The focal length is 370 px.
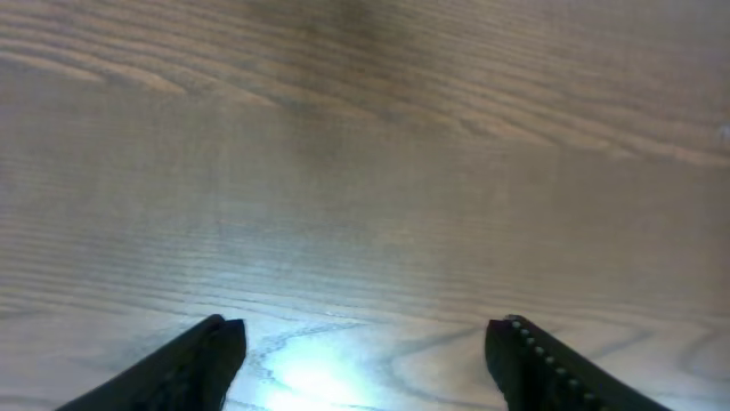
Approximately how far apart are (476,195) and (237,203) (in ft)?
0.702

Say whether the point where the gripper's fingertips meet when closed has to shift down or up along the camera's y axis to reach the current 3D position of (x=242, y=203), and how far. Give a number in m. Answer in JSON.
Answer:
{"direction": "up", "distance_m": 0.036}

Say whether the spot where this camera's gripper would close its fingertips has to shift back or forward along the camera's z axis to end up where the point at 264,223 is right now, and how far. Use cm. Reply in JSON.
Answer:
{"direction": "forward", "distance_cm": 21.6}

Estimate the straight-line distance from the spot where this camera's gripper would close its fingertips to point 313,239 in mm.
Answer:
229

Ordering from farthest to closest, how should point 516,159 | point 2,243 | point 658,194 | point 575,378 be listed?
point 658,194
point 516,159
point 2,243
point 575,378

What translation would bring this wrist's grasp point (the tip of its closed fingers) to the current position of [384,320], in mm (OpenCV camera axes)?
(16, 68, 236)

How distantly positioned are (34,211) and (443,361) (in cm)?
35.7

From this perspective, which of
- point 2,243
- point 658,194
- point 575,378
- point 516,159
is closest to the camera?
point 575,378

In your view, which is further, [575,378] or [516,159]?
[516,159]

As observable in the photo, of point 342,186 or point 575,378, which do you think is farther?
point 342,186

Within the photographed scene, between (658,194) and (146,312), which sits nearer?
(146,312)

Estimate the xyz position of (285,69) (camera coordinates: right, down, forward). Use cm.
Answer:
(-7.0, -11.7, 31.6)

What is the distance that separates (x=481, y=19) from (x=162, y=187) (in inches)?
12.74

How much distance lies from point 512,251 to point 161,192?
0.316 m

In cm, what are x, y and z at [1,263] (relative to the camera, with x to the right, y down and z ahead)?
(-27.3, 4.2, 27.4)

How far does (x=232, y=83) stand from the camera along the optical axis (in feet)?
1.008

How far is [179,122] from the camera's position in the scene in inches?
11.77

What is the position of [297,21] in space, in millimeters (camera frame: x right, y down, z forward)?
(-61, -160, 319)

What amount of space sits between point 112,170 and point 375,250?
0.729 ft

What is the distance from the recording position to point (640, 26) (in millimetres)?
387

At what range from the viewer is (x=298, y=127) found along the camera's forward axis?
318 mm

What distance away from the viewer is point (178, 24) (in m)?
0.300

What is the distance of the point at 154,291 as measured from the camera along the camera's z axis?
0.294 metres

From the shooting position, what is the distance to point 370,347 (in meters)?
0.328

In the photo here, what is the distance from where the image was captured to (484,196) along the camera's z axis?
0.351 metres

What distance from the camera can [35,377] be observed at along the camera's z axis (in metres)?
0.278

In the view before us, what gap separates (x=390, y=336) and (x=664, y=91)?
1.265 feet
